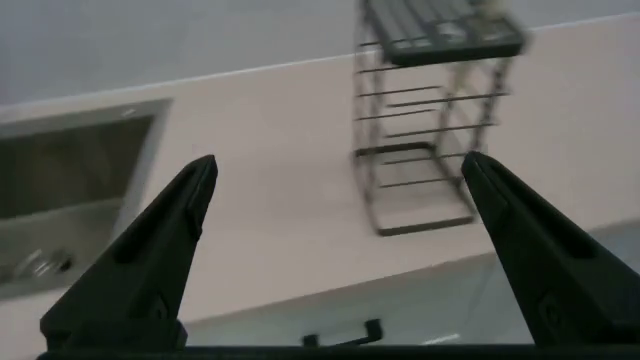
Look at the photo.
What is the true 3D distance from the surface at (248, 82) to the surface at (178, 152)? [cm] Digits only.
24.3
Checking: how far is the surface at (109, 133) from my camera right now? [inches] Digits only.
21.0
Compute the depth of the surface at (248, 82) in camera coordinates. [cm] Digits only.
65.7
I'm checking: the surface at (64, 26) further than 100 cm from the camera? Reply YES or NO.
NO
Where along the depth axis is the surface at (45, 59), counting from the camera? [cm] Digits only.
58.6
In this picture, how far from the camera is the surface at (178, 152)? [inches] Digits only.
19.1
